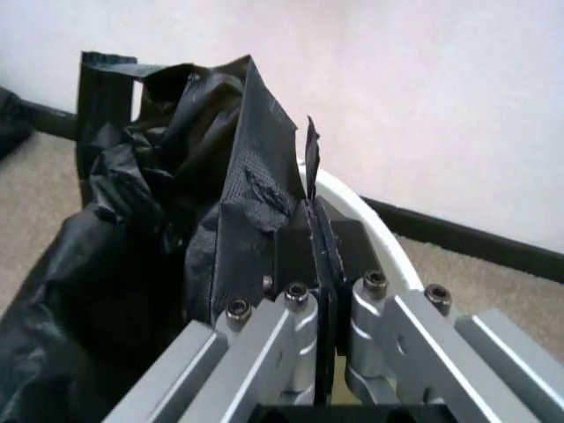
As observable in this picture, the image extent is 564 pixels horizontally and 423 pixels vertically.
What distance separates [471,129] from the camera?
1.358 ft

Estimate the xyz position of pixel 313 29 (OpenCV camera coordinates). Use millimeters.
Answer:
(45, -187, 386)

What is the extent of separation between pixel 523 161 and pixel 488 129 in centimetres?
7.4

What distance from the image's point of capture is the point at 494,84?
1.221 feet

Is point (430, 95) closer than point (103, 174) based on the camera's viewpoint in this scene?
No

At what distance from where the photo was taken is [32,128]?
23.36 inches

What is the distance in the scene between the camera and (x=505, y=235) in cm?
51.4

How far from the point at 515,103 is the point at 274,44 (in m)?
0.334

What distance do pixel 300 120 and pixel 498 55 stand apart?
26.7 centimetres

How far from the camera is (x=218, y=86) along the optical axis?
6.39 inches

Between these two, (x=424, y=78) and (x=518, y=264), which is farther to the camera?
(x=518, y=264)

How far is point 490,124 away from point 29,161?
811 mm

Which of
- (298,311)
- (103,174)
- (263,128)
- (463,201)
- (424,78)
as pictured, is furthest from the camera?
(463,201)

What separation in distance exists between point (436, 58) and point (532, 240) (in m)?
0.339

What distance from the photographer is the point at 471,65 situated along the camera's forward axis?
0.366 metres

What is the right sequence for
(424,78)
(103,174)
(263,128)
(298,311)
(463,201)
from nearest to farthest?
1. (298,311)
2. (263,128)
3. (103,174)
4. (424,78)
5. (463,201)

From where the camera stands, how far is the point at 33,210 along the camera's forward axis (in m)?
0.507

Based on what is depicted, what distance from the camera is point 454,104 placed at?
400mm

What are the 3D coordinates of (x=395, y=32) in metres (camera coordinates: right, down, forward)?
(0.149, -0.175, 0.365)

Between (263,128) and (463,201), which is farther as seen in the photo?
(463,201)

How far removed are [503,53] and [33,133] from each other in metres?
0.833

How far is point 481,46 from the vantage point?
35.1 centimetres

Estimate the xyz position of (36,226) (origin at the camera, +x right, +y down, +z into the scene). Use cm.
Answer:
(-42.4, 1.7, 49.2)
